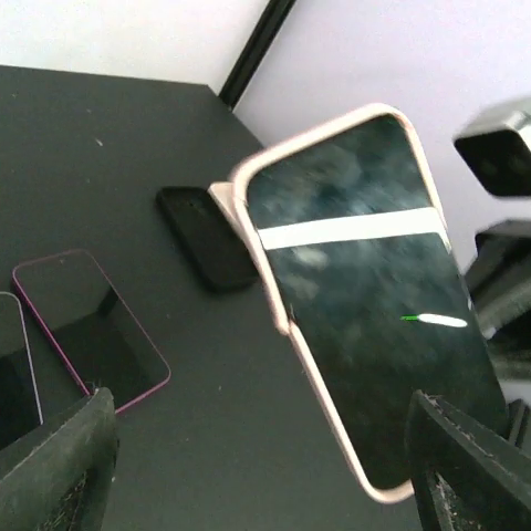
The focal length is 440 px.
**Question:** Give a pixel on a black handset, and its distance along the optical axis in millimetres. Don't guess: give "not visible" if it isn't shown.
**Answer:** (205,236), 515 millimeters

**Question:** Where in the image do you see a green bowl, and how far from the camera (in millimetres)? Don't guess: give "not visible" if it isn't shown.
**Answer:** not visible

